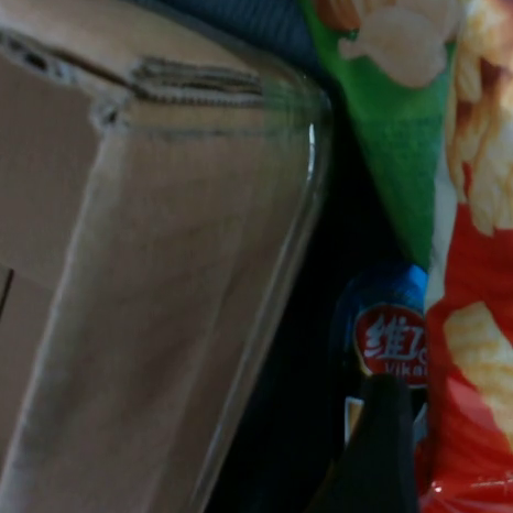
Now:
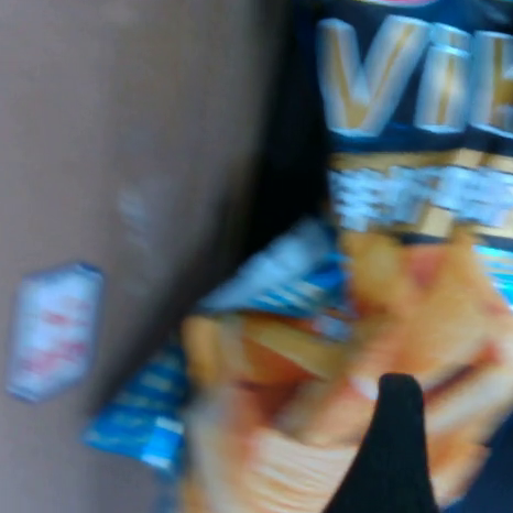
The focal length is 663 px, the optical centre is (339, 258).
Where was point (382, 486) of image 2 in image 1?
on the gripper
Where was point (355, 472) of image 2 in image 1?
on the gripper
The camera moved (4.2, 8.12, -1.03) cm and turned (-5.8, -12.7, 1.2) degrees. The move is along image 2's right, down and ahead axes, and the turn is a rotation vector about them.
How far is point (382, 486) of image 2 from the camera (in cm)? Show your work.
Same point in image 1: it moves with the camera, so can't triangulate
Depth ~ 7.7 cm
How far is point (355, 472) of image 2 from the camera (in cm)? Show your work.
Same point in image 1: it moves with the camera, so can't triangulate
Depth ~ 8.1 cm
